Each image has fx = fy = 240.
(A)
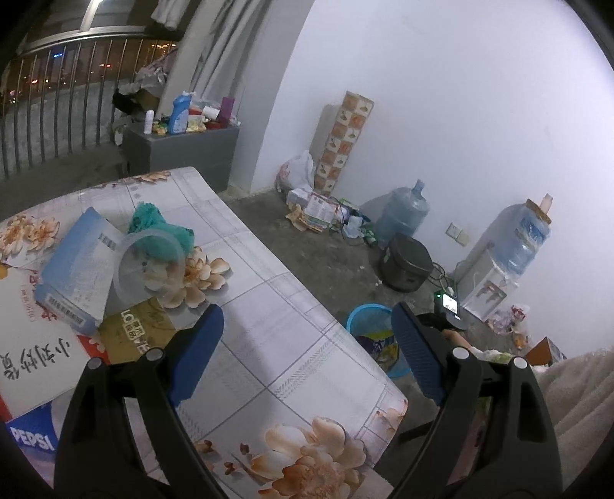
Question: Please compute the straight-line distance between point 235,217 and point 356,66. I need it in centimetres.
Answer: 156.2

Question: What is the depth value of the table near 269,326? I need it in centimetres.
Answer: 24.9

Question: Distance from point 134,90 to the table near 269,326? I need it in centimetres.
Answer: 178.7

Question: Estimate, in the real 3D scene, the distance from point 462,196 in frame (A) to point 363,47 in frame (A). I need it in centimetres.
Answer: 123.0

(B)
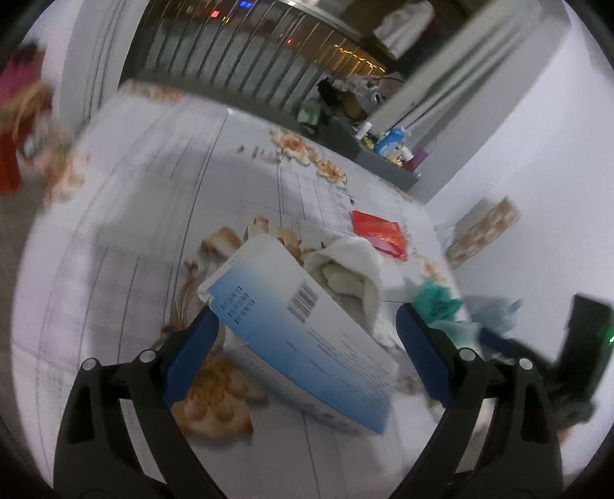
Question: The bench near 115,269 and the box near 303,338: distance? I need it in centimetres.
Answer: 14.9

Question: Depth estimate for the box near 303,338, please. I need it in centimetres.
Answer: 13.9

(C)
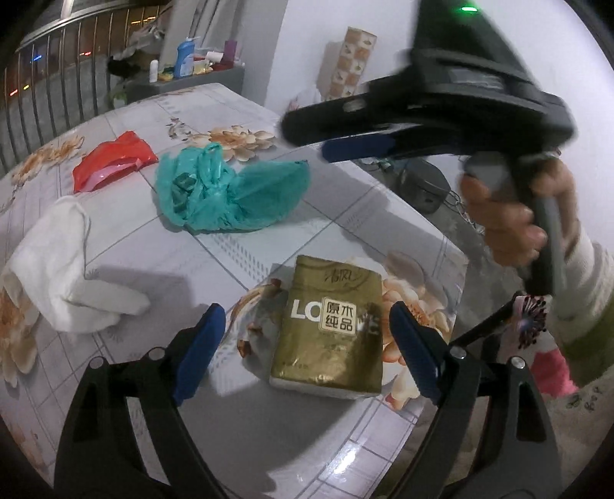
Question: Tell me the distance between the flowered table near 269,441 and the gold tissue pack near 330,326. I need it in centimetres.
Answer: 7.1

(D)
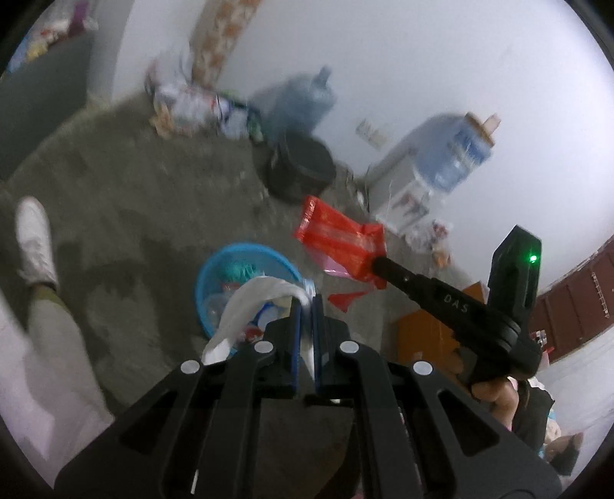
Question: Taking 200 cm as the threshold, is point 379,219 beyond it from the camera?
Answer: No

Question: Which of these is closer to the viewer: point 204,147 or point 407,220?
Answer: point 204,147

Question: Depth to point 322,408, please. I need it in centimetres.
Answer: 60.6

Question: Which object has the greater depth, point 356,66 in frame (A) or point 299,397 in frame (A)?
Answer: point 356,66 in frame (A)

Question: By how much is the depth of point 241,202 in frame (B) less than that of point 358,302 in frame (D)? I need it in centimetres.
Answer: 65.0

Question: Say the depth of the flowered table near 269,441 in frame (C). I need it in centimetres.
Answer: 8.6

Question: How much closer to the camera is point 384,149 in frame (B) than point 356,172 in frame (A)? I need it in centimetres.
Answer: 51.4

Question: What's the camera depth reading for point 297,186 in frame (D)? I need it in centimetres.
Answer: 88.1

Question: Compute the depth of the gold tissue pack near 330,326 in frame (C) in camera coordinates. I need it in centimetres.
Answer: 10.7

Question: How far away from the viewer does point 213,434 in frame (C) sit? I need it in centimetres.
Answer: 8.1

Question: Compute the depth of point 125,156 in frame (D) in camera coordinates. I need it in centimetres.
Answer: 63.0

